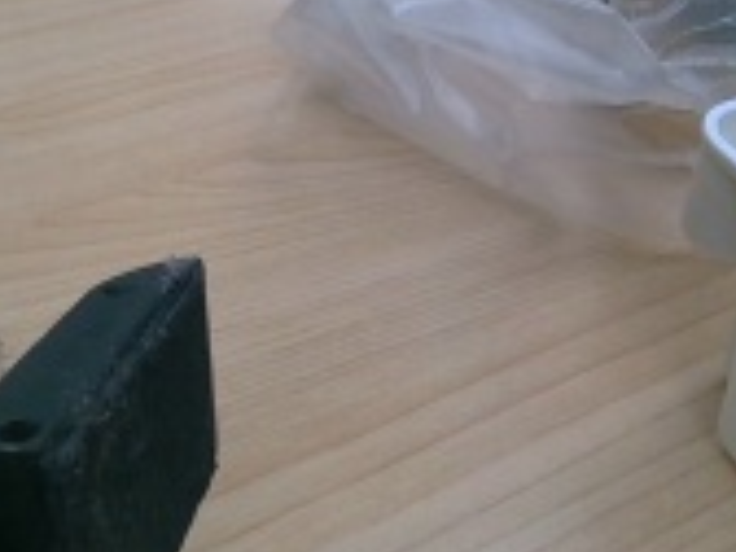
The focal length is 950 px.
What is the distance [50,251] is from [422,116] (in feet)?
0.349

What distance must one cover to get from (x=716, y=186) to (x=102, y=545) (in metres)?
0.133

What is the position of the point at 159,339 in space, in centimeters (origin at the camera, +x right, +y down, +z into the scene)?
(-1.8, 0.6, 8.6)

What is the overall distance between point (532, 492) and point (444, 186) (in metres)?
0.104

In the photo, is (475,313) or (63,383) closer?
(63,383)

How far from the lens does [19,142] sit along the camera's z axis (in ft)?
0.965

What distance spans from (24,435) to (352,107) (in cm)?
23.5

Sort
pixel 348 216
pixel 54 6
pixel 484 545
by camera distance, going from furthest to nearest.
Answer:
pixel 54 6 → pixel 348 216 → pixel 484 545

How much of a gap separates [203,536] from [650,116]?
0.439 ft

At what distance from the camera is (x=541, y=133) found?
9.06 inches

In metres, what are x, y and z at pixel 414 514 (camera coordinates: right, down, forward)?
(0.010, 0.051, 0.206)

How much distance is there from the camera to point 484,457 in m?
0.215

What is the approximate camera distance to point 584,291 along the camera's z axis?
0.251m

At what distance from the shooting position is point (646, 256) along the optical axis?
26.0cm

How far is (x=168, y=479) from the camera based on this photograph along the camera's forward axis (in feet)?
0.291

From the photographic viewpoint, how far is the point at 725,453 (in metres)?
0.215

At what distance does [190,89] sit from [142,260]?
0.078 metres

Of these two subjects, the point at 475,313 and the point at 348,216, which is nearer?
the point at 475,313

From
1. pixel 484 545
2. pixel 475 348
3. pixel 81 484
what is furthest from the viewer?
pixel 475 348

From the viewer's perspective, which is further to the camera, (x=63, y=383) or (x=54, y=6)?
(x=54, y=6)

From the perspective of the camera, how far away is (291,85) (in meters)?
0.316

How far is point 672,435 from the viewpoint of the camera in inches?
8.61

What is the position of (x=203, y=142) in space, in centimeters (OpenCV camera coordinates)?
(-5.0, -4.1, 29.5)
